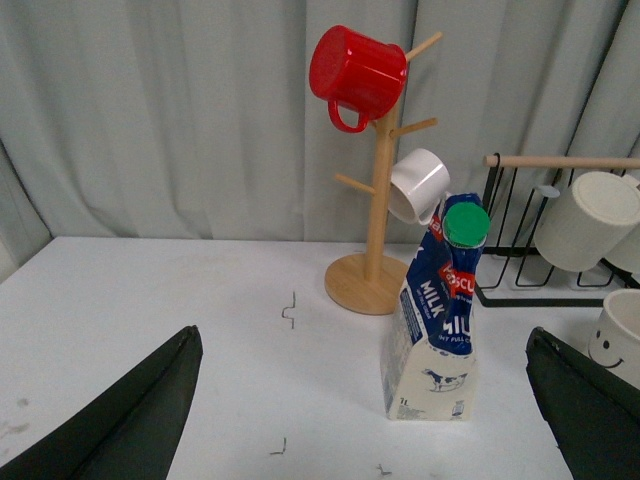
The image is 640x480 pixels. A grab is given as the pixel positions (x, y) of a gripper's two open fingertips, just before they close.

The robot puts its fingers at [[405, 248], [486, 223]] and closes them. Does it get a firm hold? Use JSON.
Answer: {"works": true}

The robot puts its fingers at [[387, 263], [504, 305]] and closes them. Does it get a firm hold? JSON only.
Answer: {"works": false, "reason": "misses"}

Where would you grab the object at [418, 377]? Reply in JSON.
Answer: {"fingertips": [[407, 229], [517, 259]]}

